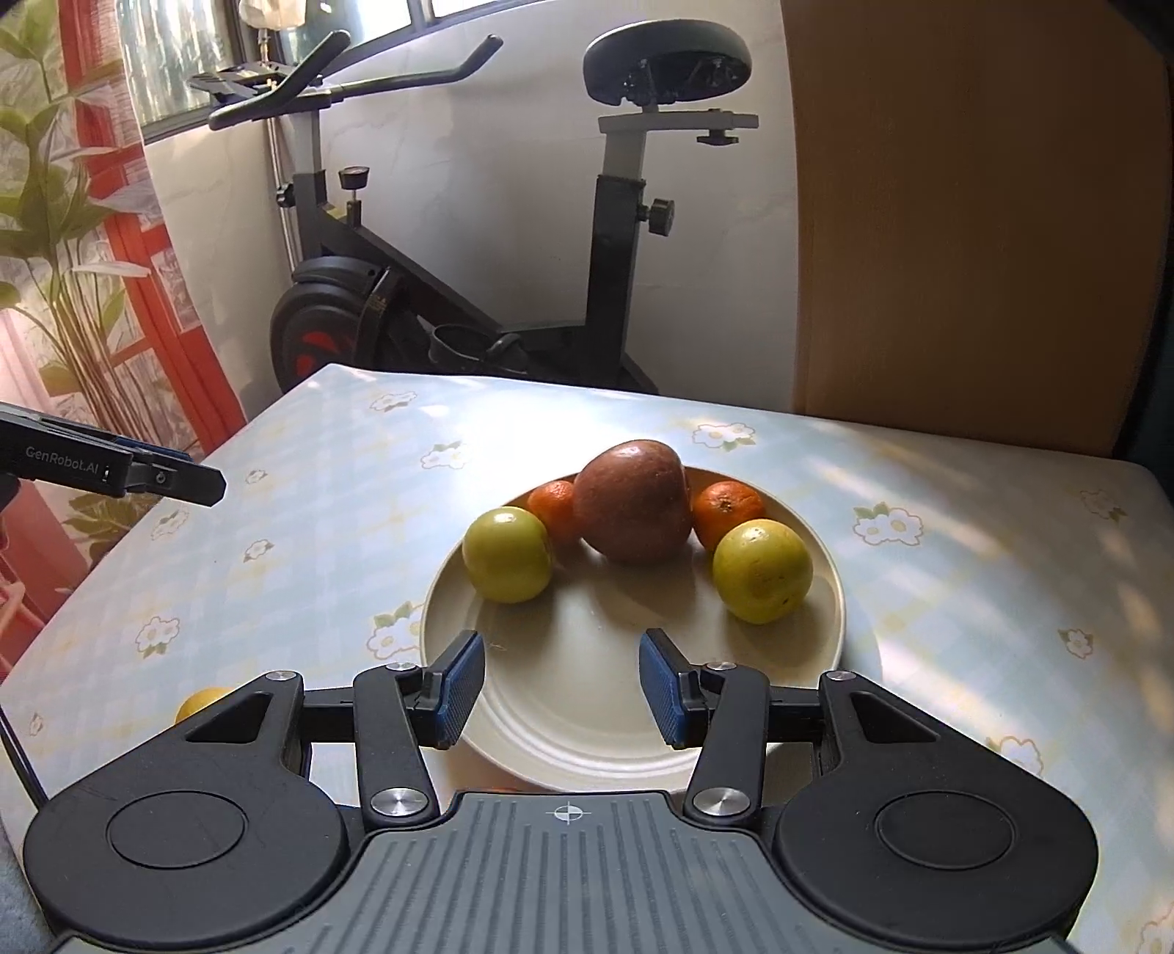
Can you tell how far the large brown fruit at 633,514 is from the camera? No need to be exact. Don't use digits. Ten inches.
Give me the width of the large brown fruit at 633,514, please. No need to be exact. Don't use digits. Two inches.
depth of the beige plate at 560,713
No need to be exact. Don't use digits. Nine inches.
